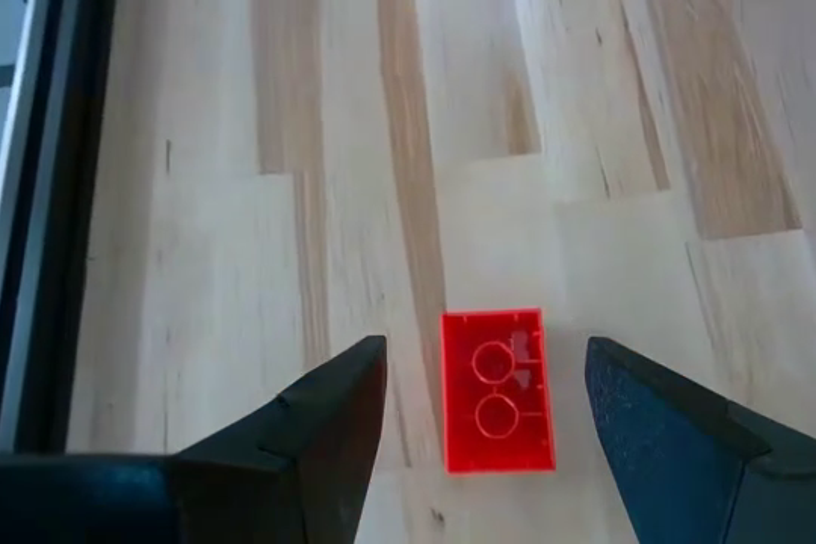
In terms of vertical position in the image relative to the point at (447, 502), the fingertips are further up.
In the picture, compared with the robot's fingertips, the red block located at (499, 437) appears lower.
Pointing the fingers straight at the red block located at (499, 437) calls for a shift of 0.004 m right and 0.039 m down.
